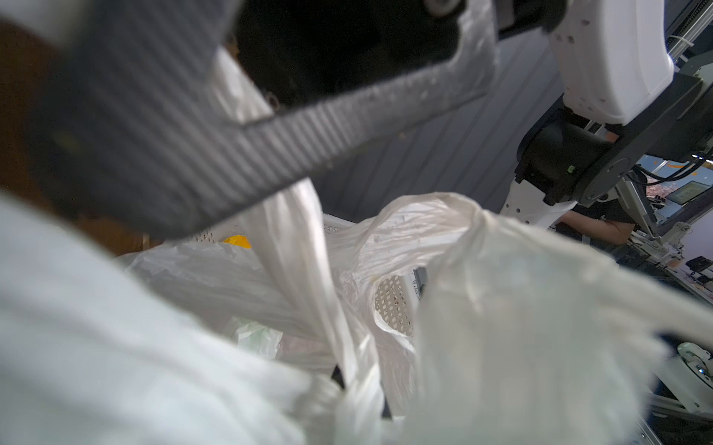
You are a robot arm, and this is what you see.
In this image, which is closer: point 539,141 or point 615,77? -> point 615,77
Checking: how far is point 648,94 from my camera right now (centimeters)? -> 22.6
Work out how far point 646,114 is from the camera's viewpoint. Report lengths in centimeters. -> 23.5
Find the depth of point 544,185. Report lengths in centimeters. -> 30.4
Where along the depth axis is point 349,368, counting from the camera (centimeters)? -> 8.2
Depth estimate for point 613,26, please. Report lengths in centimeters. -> 17.0
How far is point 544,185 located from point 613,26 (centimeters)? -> 16.7
